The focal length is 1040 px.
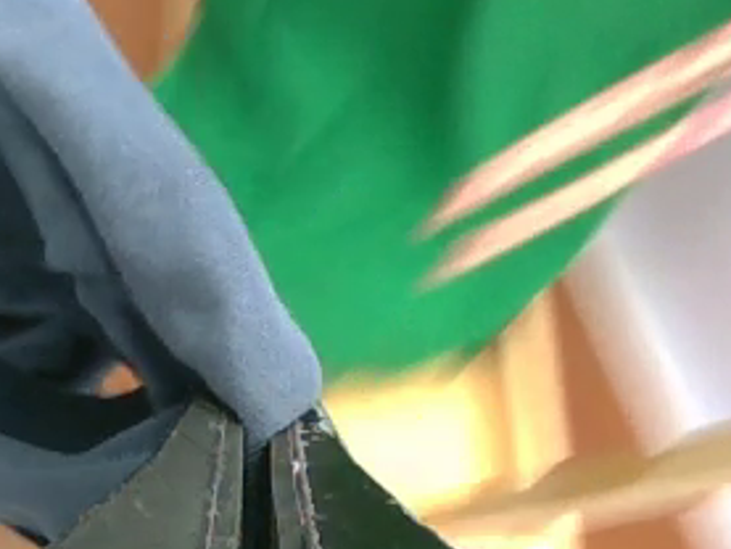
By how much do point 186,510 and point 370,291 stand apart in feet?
1.731

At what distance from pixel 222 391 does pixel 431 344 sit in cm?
53.5

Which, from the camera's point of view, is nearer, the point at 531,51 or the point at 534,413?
the point at 531,51

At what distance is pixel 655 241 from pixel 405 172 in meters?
0.286

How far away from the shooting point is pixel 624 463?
0.432 meters

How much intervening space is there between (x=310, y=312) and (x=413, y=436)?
130mm

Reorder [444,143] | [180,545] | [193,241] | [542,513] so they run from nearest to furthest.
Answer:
1. [180,545]
2. [193,241]
3. [542,513]
4. [444,143]

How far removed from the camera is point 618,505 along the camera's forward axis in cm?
44.3

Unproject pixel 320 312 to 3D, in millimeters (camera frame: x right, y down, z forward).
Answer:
(-27, 22, 606)

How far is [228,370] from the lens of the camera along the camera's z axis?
0.400ft

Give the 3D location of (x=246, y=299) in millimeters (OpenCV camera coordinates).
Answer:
(-14, 3, 124)

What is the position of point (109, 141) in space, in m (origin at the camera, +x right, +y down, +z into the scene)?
(-0.032, -0.017, 0.128)

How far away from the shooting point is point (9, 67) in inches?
5.24

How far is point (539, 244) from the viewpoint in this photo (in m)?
0.664

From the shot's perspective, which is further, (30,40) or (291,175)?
(291,175)

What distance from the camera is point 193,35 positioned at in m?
0.638

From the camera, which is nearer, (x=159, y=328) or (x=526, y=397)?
(x=159, y=328)

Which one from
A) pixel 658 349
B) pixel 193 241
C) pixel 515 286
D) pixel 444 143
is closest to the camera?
pixel 193 241

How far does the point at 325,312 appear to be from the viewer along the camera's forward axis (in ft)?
1.995

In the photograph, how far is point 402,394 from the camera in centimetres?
68.7

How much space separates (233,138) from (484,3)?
0.173 meters

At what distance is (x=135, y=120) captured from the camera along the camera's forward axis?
131mm

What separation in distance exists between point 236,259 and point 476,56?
443 mm
